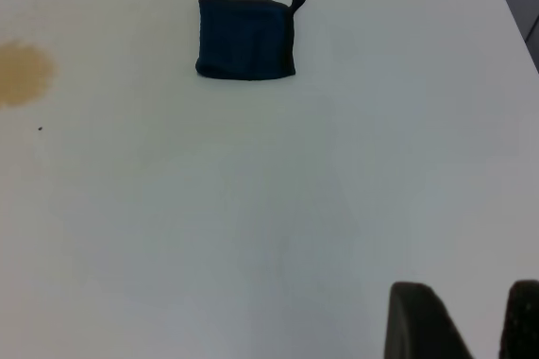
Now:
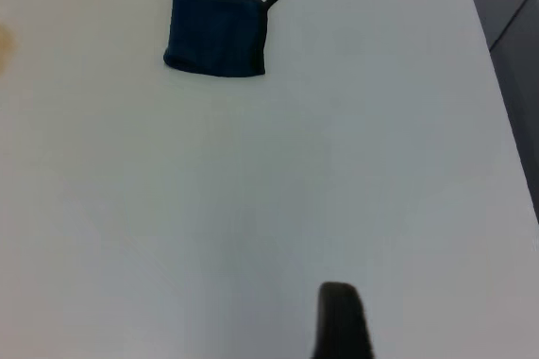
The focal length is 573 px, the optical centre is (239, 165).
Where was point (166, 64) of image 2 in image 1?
[198, 73]
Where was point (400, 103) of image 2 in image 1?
[434, 90]
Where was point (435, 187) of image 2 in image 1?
[478, 169]
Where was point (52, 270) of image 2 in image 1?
[102, 273]
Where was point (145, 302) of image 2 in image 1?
[195, 299]
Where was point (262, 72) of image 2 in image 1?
[293, 73]
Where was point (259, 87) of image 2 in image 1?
[290, 87]
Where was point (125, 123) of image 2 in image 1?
[163, 131]
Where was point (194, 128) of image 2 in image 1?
[230, 130]
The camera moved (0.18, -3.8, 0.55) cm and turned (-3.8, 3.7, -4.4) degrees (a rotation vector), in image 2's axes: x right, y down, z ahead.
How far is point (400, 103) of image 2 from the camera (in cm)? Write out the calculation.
Match in image 1: (434, 90)
Lens distortion: small
Without the rotation = (434, 90) rotated by (3.8, -3.7, 4.4) degrees = (402, 67)
Parallax in y = 67 − 103 = -36 px
Pixels from centre = 67 − 165 = -98 px
Depth = (focal length × move down − pixels from centre × move ahead) ÷ parallax = (573 × (-3.8) − (-98) × 0.55) ÷ (-36) = (-2177.4 − (-53.9)) ÷ (-36) = -2123.5 ÷ (-36) = 59.0 cm
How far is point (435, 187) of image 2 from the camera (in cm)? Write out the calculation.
Match in image 1: (478, 169)
Lens distortion: small
Without the rotation = (478, 169) rotated by (3.8, -3.7, 4.4) degrees = (436, 148)
Parallax in y = 148 − 187 = -39 px
Pixels from centre = 148 − 165 = -17 px
Depth = (focal length × move down − pixels from centre × move ahead) ÷ parallax = (573 × (-3.8) − (-17) × 0.55) ÷ (-39) = (-2177.4 − (-9.35)) ÷ (-39) = -2168.05 ÷ (-39) = 55.6 cm
